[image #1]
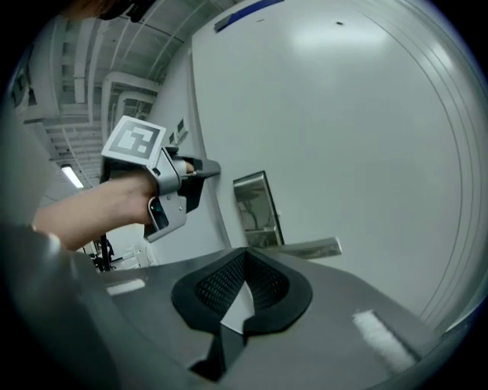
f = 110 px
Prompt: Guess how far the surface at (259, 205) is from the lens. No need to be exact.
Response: In camera coordinates, the surface at (259, 205) has a depth of 8in.

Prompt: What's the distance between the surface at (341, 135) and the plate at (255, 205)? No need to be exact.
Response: distance from the surface at (341, 135) to the plate at (255, 205) is roughly 7in

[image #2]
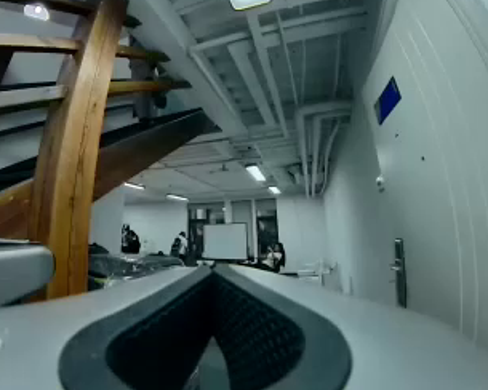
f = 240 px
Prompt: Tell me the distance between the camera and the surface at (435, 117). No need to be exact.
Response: The scene depth at the surface at (435, 117) is 26in.

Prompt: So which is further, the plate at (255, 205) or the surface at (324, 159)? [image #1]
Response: Of the pair the plate at (255, 205) and the surface at (324, 159), the one farther out is the plate at (255, 205).

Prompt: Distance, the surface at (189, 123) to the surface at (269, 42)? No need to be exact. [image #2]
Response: Straight-line distance, the surface at (189, 123) to the surface at (269, 42): 35in.

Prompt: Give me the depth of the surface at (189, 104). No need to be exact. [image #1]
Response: The range from the camera to the surface at (189, 104) is 16in.

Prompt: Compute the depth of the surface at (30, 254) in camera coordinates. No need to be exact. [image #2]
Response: The z-distance from the camera to the surface at (30, 254) is 4in.

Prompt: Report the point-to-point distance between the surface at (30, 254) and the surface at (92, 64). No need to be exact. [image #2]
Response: A straight line from the surface at (30, 254) to the surface at (92, 64) would be 34in long.

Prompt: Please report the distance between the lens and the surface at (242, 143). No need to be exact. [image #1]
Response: From the lens, the surface at (242, 143) is about 9in away.

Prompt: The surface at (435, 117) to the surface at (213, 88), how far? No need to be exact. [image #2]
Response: As the crow flies, the surface at (435, 117) to the surface at (213, 88) is 58in.

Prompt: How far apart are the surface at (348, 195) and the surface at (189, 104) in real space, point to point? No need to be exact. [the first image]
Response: Straight-line distance, the surface at (348, 195) to the surface at (189, 104): 25in.

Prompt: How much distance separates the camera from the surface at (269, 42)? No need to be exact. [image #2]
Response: From where the picture was taken, the surface at (269, 42) is about 48in away.

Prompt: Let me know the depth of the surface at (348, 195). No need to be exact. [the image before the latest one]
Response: The photo places the surface at (348, 195) at a depth of 6in.

